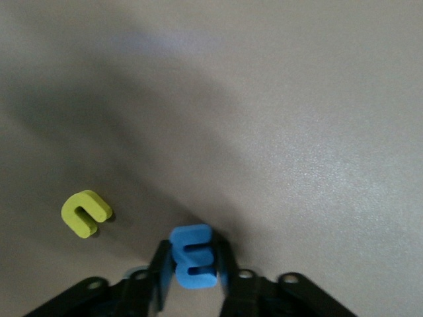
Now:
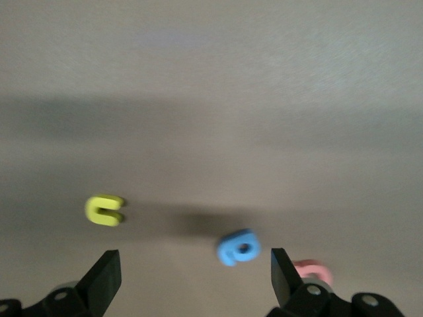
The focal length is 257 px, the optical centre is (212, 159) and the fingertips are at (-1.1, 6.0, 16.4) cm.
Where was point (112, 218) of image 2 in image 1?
[84, 225]
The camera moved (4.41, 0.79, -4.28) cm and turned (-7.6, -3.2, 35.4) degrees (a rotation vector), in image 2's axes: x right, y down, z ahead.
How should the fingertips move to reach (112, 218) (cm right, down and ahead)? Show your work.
Same point in image 1: (84, 225)
Lens distortion: small
Without the rotation = (84, 225) rotated by (7.6, 3.2, -35.4) degrees = (153, 244)
Shift in x = 153 − 112 = 41 px
Pixels from centre = 153 − 212 = -59 px
Depth = (focal length × move right − pixels from centre × move ahead) ÷ shift = (257 × 4.41 − (-59) × (-4.28)) ÷ 41 = (1133.37 − 252.52) ÷ 41 = 880.85 ÷ 41 = 21.5 cm
Right of the camera = (x − centre x) × depth ÷ focal length = (112 − 212) × 21.5 ÷ 257 = -8.4 cm
Down from the camera = (y − centre y) × depth ÷ focal length = (218 − 159) × 21.5 ÷ 257 = 4.9 cm
From the fingertips = (right, down, depth) − fingertips = (-8.4, 4.9, 21.5) − (-1.1, 6.0, 16.4) = (-7.3, -1.1, 5.1) cm
If I closed now, would that point be between the fingertips? no
